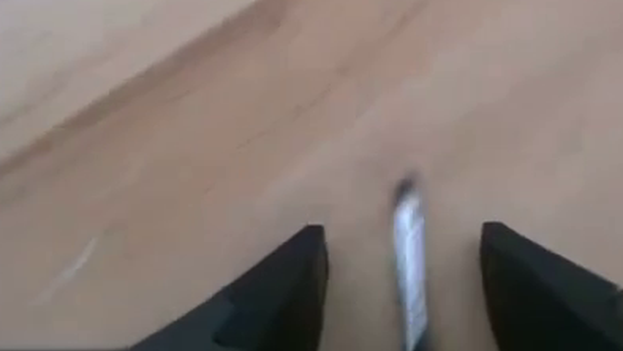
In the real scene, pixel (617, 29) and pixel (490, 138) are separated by 4.6 centimetres, point to point.
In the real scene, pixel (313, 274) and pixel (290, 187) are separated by 2.7 centimetres, point to point.
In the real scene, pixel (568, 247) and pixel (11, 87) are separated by 13.1 centimetres, point to point.
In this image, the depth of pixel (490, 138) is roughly 11.0 centimetres.
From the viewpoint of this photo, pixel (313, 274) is 8.9 centimetres away.
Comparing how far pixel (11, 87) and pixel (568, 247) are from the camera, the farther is pixel (11, 87).
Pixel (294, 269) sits 8.4 centimetres from the camera.
